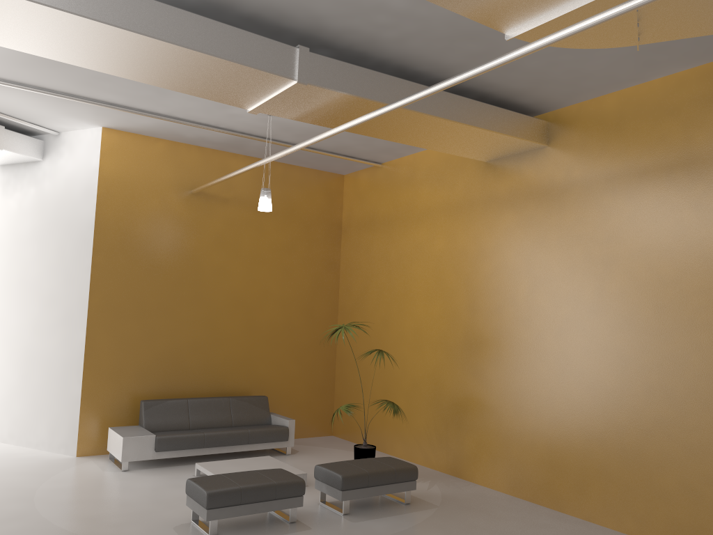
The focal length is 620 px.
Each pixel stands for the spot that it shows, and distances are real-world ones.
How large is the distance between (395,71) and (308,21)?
1262mm

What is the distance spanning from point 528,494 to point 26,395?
689cm

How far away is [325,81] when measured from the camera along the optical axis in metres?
5.51

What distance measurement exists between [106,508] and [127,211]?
13.7 ft

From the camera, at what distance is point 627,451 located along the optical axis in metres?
6.10

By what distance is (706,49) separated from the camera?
5.49 m

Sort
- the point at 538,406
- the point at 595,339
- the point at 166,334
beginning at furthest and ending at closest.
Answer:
the point at 166,334 > the point at 538,406 > the point at 595,339

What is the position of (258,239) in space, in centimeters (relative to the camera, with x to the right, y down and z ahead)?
(-156, -44, 987)

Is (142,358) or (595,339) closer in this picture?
(595,339)

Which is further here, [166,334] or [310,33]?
[166,334]

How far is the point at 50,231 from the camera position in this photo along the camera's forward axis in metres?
8.85

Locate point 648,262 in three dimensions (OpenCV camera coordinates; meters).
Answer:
(2.88, -0.04, 6.08)

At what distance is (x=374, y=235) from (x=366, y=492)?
4572 mm

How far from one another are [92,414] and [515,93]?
677cm

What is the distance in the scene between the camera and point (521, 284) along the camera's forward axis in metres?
7.38

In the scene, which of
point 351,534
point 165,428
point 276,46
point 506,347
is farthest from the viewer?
point 165,428

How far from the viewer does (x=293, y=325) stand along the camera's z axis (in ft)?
33.3

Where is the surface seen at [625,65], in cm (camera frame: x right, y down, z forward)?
(257, -193, 590)

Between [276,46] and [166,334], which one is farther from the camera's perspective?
[166,334]

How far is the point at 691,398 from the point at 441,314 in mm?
3465

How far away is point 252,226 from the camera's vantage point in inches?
387

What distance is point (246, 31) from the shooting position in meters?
5.09

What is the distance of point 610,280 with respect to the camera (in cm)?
641
